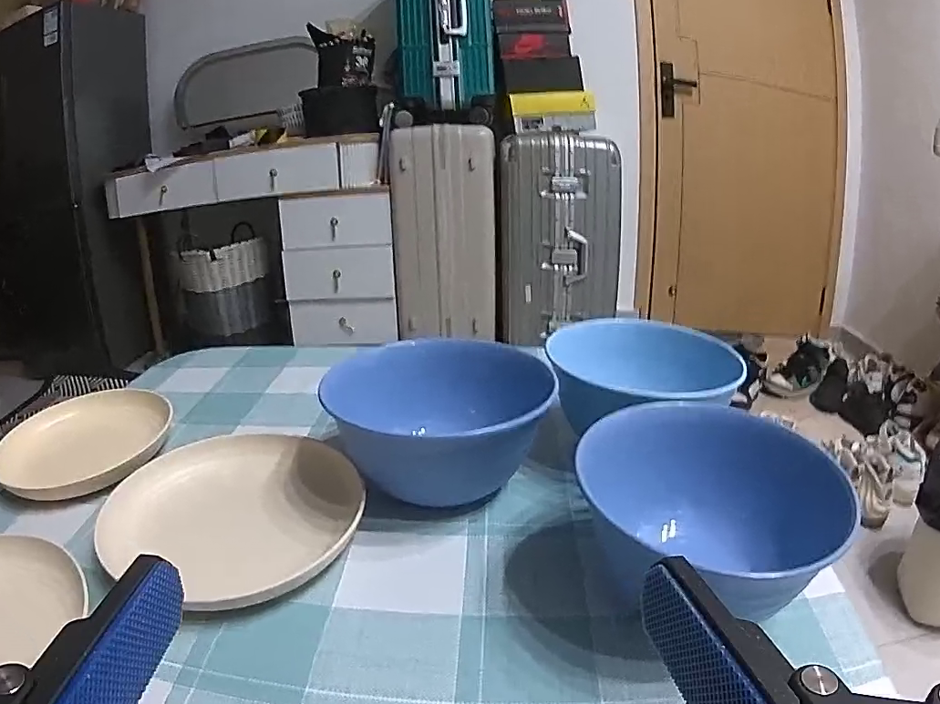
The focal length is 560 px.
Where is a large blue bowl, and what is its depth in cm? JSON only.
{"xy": [397, 394], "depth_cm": 45.3}
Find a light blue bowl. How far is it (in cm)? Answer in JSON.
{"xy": [611, 365], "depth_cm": 48.3}
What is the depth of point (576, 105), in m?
1.45
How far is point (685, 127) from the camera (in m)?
1.72
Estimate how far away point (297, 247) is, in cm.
164.1
